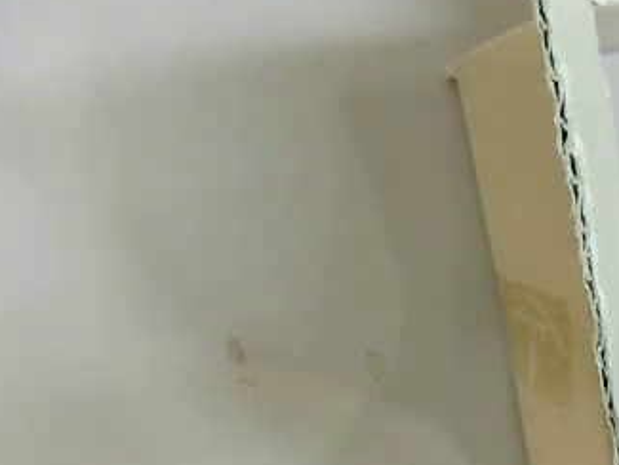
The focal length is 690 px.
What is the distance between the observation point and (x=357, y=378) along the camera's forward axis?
0.284 metres

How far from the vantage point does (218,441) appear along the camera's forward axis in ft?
0.899

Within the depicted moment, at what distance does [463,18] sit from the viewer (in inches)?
11.34

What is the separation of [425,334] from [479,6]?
146 mm

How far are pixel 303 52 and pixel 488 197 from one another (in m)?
0.097

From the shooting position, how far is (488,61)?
0.253 meters

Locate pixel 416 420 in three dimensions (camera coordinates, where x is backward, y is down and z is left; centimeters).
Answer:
(-28.8, 8.1, -4.5)

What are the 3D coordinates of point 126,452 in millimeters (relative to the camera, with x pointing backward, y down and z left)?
(-267, 87, 77)

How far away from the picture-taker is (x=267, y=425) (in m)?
0.277

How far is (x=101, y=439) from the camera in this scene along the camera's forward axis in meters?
0.266

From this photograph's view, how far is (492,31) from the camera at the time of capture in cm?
29.1

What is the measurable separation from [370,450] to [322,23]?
0.181m

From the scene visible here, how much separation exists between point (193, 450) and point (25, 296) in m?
0.093

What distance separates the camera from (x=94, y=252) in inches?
10.41

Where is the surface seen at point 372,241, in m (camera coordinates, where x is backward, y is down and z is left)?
(-0.283, 0.003, -0.026)

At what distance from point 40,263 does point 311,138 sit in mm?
119

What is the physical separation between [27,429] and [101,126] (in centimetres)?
12.4

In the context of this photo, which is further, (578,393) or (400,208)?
(400,208)

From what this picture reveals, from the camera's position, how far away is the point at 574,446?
0.250 metres
